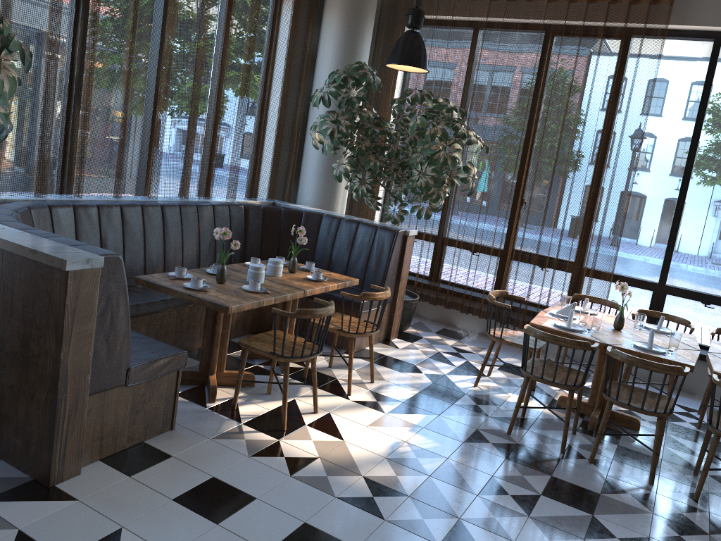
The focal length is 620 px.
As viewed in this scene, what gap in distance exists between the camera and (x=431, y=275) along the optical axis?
24.1ft

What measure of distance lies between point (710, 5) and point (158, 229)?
5.52 m

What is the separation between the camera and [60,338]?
294cm

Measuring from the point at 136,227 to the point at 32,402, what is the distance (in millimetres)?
2202

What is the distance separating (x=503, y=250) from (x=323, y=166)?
2293 millimetres

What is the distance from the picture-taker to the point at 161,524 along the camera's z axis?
2915mm

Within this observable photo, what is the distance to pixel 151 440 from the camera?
12.0 feet

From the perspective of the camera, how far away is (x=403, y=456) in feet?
13.0

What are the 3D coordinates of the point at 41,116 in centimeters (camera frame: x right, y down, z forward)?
(-232, -92, 453)

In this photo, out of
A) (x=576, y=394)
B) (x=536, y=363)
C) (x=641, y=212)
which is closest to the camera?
(x=536, y=363)

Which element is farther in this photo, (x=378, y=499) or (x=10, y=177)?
(x=10, y=177)

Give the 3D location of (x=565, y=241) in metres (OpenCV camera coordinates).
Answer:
(2.16, -0.02, 6.60)

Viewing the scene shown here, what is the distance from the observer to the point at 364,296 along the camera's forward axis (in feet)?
15.3

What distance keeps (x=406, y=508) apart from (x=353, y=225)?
338 cm

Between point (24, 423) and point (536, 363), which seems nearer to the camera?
point (24, 423)

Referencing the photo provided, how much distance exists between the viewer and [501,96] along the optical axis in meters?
6.78

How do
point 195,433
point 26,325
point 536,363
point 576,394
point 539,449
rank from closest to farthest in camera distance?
point 26,325 < point 195,433 < point 539,449 < point 536,363 < point 576,394

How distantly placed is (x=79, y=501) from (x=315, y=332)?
7.36 feet

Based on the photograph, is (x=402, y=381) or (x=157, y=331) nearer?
(x=157, y=331)

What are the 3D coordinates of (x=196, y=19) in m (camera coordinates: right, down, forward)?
(-1.47, -2.00, 5.57)

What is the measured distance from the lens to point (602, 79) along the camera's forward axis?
6.34 metres

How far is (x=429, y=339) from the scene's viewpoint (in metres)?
6.65

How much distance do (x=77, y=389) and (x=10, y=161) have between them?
217cm
